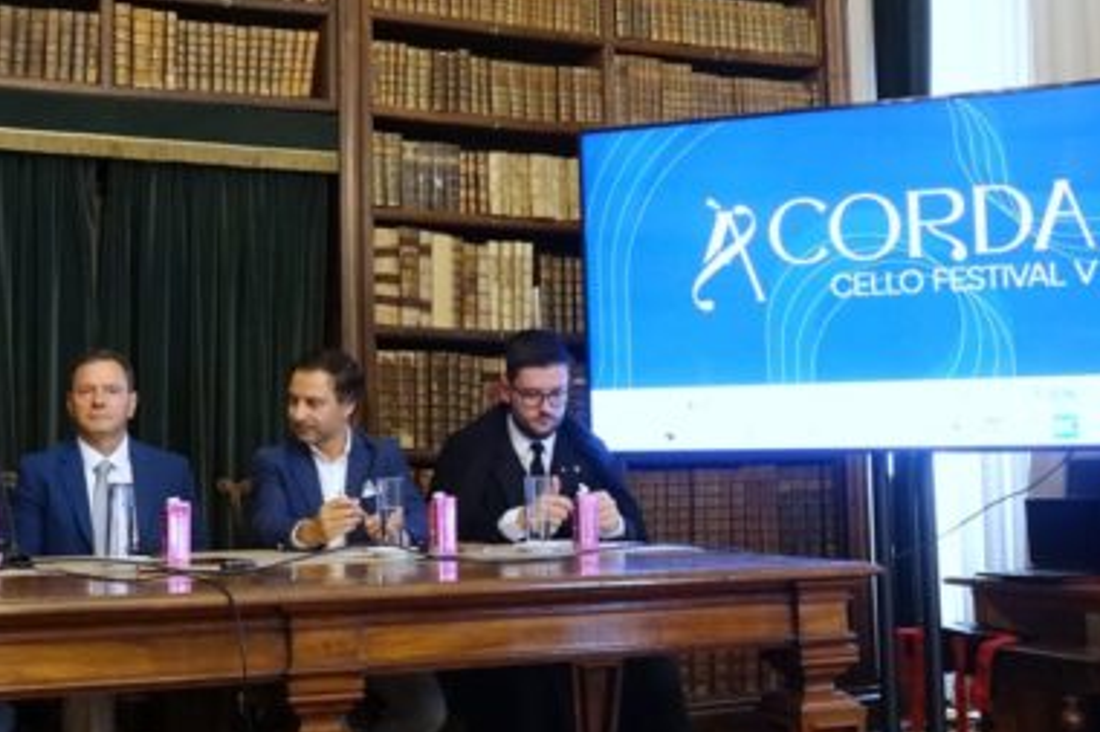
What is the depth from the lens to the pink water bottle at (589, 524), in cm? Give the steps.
Edge pixels: (586, 488), (586, 554)
Real span across the view ≈ 12.5 cm
Span in pixels = 554 - 488 = 66 px
Focal length ≈ 1390 px
Depth = focal length * real span / span in pixels = 1390 * 12.5 / 66 = 263.3 cm
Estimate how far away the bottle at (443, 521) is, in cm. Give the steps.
Edge pixels: (443, 492), (443, 557)
Real span across the view ≈ 12.4 cm
Span in pixels = 557 - 492 = 65 px
Depth = focal length * real span / span in pixels = 1390 * 12.4 / 65 = 265.2 cm
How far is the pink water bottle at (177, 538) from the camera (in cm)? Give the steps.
Edge pixels: (178, 497), (177, 570)
Real span across the view ≈ 12.4 cm
Span in pixels = sqrt((178 - 177)^2 + (570 - 497)^2) = 73 px
Depth = focal length * real span / span in pixels = 1390 * 12.4 / 73 = 236.1 cm
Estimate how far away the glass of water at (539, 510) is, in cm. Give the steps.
Edge pixels: (541, 474), (541, 541)
Real span across the view ≈ 13.2 cm
Span in pixels = 541 - 474 = 67 px
Depth = focal length * real span / span in pixels = 1390 * 13.2 / 67 = 273.9 cm
